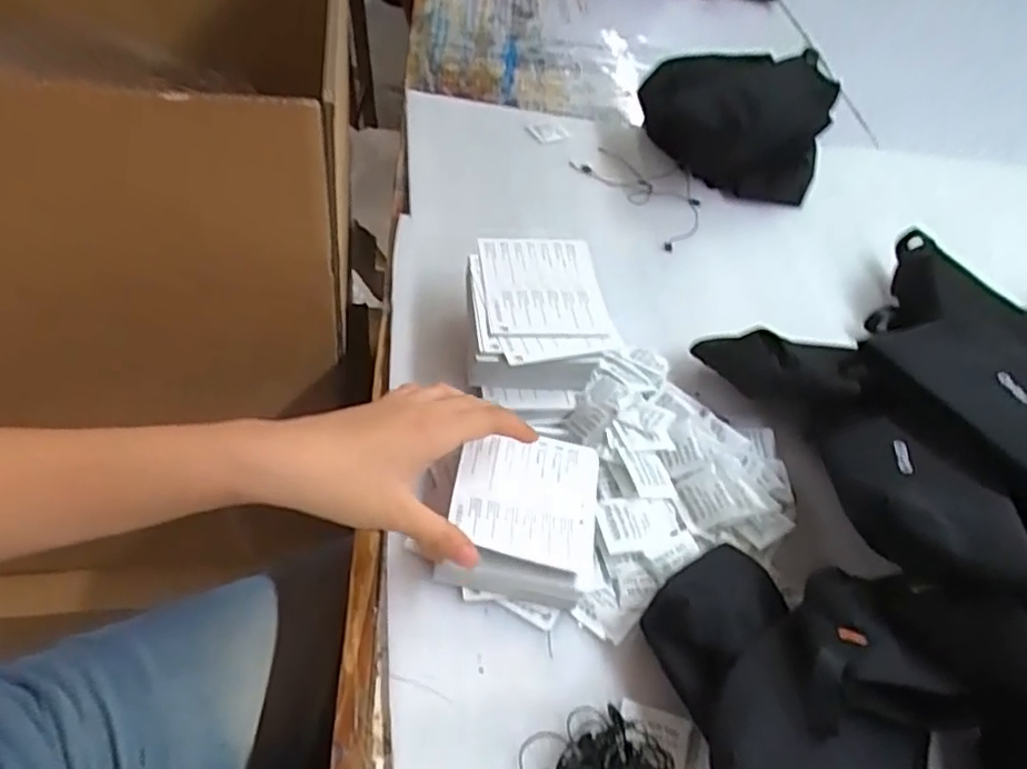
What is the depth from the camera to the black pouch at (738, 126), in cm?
78.5
